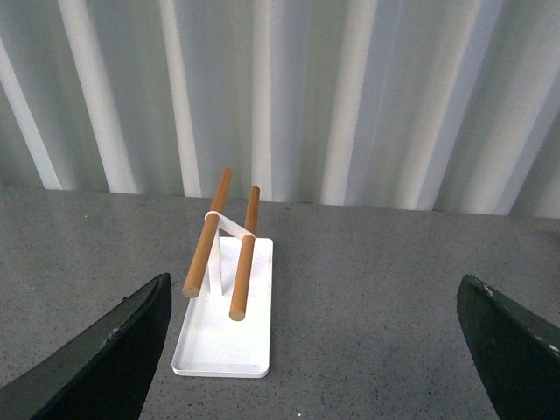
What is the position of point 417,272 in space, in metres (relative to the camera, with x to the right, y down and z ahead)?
(0.216, 0.090, 0.545)

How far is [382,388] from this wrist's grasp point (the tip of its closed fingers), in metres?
0.336

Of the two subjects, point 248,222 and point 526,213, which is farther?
point 526,213

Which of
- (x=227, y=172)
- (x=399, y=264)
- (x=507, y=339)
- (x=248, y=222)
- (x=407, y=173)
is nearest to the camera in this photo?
(x=507, y=339)

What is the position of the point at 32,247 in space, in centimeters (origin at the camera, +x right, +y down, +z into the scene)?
(-39.5, 5.1, 55.3)

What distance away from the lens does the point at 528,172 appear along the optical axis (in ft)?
2.218

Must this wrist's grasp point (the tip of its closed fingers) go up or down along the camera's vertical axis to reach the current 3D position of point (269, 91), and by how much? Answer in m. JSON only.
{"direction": "up", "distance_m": 0.226}

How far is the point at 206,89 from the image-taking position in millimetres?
606

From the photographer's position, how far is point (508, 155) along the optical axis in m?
0.638

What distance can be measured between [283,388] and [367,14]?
0.515 m

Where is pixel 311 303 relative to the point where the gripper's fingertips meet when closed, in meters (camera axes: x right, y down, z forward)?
(0.035, 0.099, 0.376)

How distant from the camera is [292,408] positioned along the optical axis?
0.352 metres

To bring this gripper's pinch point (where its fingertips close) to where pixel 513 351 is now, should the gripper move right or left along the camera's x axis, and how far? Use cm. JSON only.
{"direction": "right", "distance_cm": 4.4}

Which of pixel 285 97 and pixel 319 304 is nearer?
pixel 319 304

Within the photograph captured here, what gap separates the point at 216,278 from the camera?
0.470 metres

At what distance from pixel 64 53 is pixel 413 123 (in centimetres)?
63.5

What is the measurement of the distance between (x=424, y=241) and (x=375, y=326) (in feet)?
0.785

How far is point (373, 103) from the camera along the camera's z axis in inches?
23.58

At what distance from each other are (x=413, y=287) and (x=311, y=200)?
289 mm

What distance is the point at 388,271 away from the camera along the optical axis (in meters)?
0.543

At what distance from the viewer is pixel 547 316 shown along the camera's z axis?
479 millimetres

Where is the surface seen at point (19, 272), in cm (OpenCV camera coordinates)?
(-37.8, 8.3, 50.2)

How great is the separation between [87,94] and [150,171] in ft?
0.593

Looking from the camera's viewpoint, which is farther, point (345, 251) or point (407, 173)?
point (407, 173)

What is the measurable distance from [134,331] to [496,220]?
2.560 ft

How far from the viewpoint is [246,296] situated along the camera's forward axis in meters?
0.333

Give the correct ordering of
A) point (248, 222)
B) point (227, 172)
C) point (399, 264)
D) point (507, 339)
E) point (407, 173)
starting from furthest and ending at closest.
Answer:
point (407, 173), point (399, 264), point (227, 172), point (248, 222), point (507, 339)
